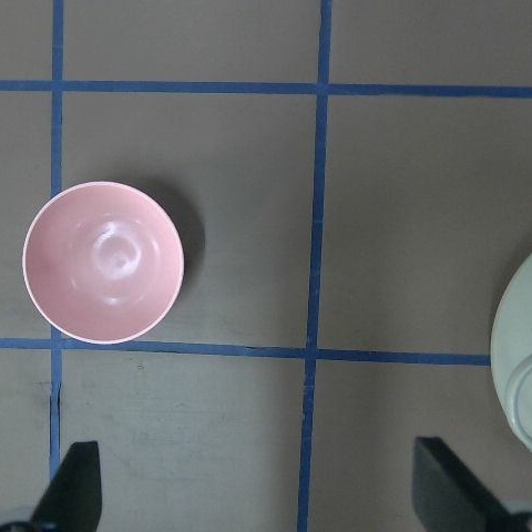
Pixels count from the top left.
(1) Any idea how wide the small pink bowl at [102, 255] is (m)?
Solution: 0.135 metres
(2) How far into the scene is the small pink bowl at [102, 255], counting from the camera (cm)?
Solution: 47.0 centimetres
